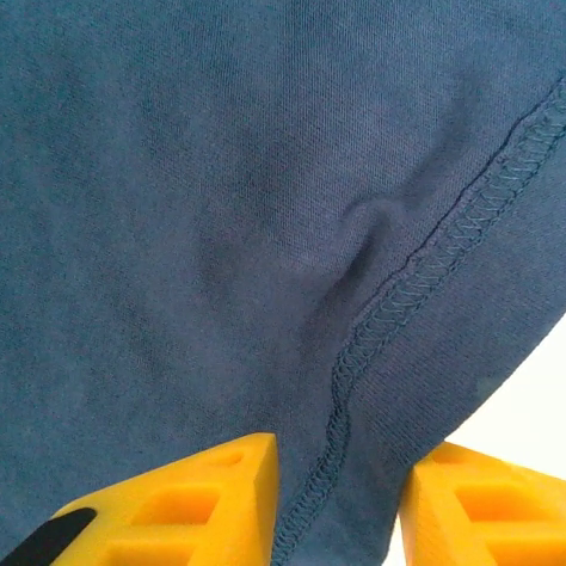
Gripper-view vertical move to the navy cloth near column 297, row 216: Up.
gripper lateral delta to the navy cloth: Left: 0.007 metres.
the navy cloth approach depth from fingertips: 0.018 metres.
